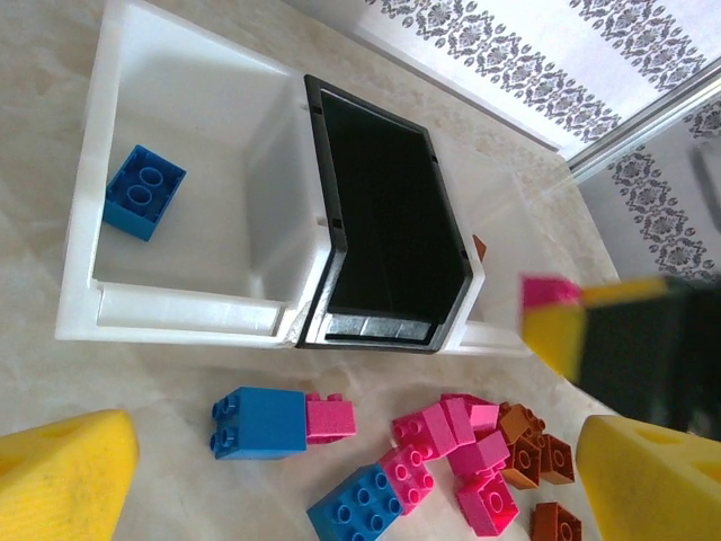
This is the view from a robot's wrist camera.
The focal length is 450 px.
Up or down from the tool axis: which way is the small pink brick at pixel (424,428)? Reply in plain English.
To aim directly at the small pink brick at pixel (424,428), the end effector must shift, in its own frame, down.
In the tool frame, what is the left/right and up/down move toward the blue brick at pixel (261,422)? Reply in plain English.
The in-plane displacement from the gripper axis to the blue brick at pixel (261,422) amounts to 4.8 centimeters left and 9.5 centimeters down.
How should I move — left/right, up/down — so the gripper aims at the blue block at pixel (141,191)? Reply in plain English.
12.4 centimeters left and 0.4 centimeters up to line up with the blue block at pixel (141,191).
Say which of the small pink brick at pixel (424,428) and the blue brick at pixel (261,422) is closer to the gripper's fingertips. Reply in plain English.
The blue brick is the nearer one.
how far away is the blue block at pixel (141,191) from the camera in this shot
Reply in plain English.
25.3 centimeters from the camera.
